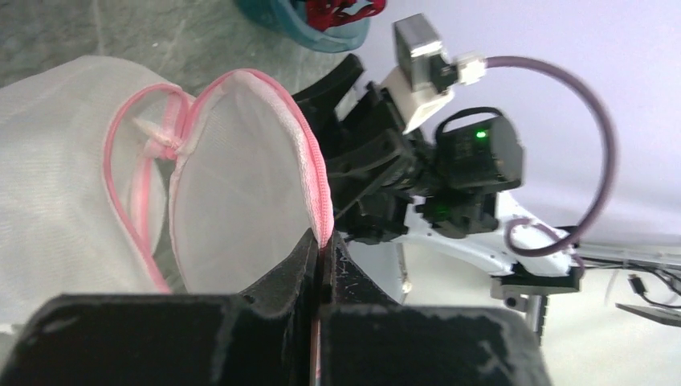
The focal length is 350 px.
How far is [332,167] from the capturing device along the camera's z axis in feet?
0.844

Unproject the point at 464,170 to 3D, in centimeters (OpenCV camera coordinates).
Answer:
(11.2, -2.2, 31.1)

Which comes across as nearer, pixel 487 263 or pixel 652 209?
pixel 487 263

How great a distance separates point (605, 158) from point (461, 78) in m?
0.543

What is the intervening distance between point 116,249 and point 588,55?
68.0 centimetres

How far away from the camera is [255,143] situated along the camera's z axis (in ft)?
0.579

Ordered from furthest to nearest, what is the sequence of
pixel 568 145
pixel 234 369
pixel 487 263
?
pixel 568 145 > pixel 487 263 > pixel 234 369

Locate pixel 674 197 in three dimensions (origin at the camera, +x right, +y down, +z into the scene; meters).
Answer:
(0.608, 0.004, 0.624)

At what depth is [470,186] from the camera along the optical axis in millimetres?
324

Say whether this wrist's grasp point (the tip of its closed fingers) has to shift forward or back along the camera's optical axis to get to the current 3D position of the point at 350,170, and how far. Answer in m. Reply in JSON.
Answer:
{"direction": "forward", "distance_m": 0.102}

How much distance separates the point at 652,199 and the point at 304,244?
31.16 inches

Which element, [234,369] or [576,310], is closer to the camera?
[234,369]

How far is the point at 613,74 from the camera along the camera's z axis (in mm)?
538

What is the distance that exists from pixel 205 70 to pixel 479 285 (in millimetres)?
1035

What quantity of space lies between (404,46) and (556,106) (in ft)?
1.585

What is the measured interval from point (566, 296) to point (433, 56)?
1.076m

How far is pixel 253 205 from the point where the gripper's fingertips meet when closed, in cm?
5.3

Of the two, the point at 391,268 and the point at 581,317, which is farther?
the point at 581,317

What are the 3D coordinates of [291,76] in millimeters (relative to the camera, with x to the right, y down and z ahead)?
(-71, -173, 505)

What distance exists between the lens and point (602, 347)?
43.04 inches

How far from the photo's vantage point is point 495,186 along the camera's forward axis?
0.318 m

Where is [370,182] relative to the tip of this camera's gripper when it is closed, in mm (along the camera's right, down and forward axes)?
(29, -27, 110)

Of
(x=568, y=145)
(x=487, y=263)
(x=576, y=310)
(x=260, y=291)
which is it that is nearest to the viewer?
(x=260, y=291)

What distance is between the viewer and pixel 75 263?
25.2cm

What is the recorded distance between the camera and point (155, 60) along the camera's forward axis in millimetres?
323

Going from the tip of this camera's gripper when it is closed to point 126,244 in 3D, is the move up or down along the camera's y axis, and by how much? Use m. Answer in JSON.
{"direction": "down", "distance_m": 0.023}

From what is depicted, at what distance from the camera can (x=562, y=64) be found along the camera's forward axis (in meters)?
0.561
